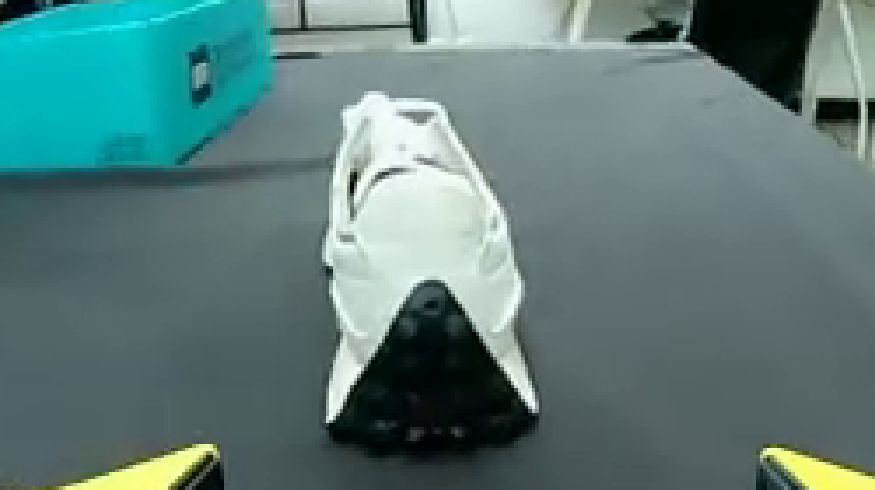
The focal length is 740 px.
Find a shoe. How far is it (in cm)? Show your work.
Pixel: (421, 274)
Edge pixels: (328, 274), (520, 266)
Size in the image = sqrt((520 - 328)**2 + (274 - 266)**2) = 192 px
Physical size ~ 7.9 cm
Depth = focal length * physical size / size in the image = 740 * 7.9 / 192 = 30.4 cm
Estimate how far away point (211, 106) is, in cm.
74.7
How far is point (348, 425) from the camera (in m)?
0.299
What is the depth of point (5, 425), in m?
0.289
